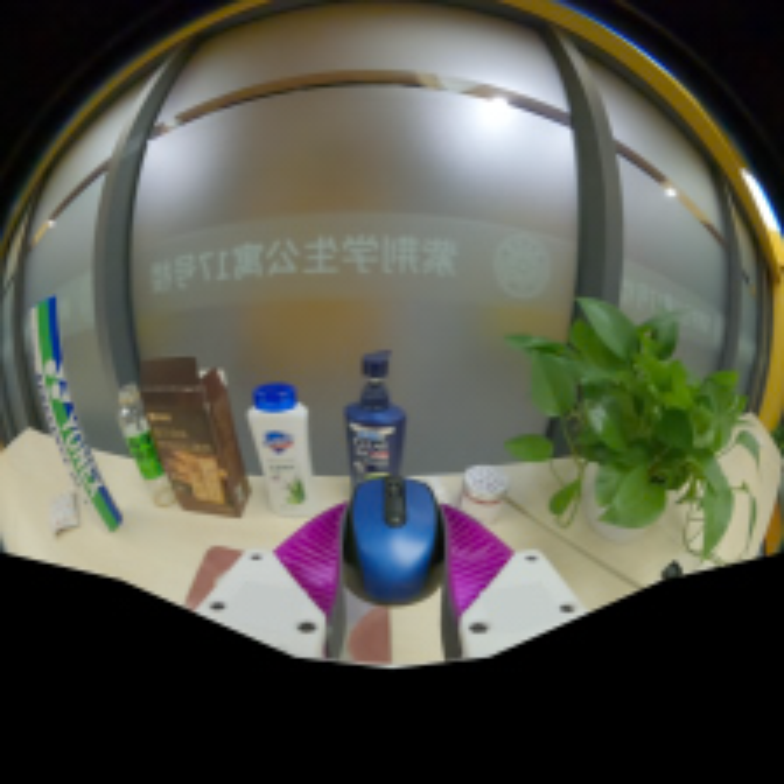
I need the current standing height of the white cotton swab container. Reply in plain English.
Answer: The white cotton swab container rises 0.075m from the table.
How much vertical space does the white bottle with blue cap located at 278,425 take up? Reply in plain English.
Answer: The white bottle with blue cap located at 278,425 stands 0.201m high.
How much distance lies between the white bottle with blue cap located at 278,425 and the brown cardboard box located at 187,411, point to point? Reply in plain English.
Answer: The distance of the white bottle with blue cap located at 278,425 from the brown cardboard box located at 187,411 is about 0.124m.
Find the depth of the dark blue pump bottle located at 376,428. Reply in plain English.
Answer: The dark blue pump bottle located at 376,428 is at a depth of 0.372m.
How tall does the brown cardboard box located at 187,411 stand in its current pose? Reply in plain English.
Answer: As it sits, the brown cardboard box located at 187,411 is 0.243m tall.
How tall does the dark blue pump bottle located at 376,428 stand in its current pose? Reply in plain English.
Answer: The dark blue pump bottle located at 376,428 rises 0.240m from the table.
